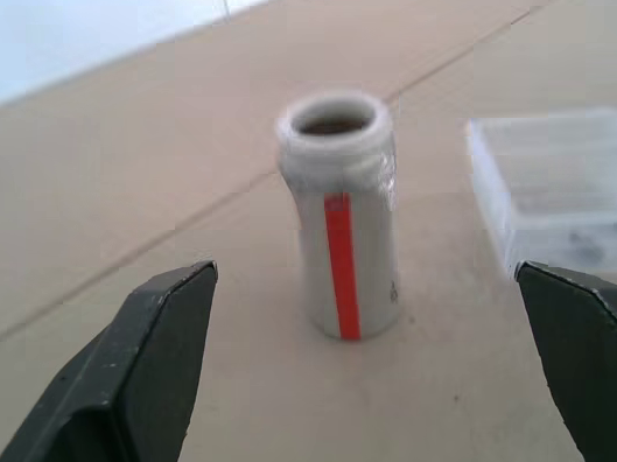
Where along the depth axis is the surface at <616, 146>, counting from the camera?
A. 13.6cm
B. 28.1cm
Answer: B
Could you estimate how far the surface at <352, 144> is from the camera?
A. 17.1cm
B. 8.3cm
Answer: A
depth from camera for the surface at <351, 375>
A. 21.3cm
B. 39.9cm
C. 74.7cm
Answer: A
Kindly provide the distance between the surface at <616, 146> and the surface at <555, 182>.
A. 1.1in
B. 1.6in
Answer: B
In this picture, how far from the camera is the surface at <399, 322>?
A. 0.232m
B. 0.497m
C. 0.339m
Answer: A
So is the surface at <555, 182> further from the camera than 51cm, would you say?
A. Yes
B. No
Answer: B
